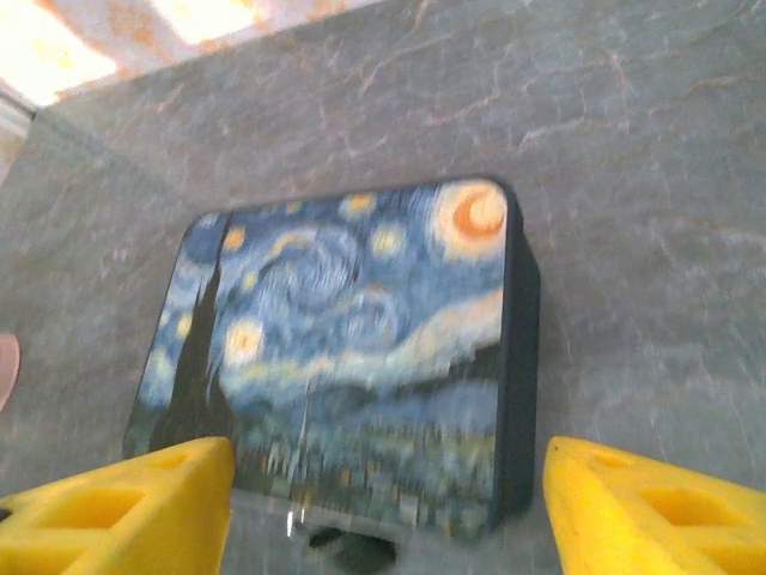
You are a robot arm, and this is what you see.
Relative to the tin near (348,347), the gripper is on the right.
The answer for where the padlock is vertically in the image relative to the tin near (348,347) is down.
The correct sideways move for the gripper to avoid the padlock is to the right.
